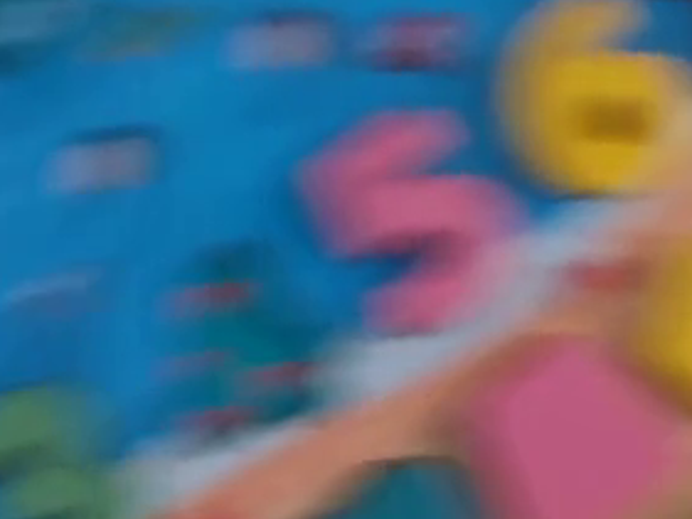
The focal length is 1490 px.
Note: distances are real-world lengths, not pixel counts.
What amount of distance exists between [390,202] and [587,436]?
0.06m

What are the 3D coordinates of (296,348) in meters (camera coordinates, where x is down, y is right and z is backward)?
(0.018, -0.010, -0.298)

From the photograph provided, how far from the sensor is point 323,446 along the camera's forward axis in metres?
0.29

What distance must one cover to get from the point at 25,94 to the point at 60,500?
83 millimetres

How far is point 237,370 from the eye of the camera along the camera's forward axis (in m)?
0.30

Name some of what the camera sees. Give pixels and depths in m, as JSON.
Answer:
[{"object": "board", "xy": [148, 97], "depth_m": 0.309}]

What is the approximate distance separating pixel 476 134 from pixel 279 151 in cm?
4.0

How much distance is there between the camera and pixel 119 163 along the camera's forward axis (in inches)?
12.07

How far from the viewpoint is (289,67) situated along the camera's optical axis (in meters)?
0.31

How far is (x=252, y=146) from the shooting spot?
0.31 metres

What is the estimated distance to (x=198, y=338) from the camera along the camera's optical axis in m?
0.30

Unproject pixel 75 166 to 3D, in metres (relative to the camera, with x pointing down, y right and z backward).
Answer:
(-0.019, -0.054, -0.307)

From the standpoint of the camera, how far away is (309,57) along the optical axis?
1.018 ft

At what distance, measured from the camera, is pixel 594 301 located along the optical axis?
296 millimetres

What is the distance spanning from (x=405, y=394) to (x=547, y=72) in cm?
7.2
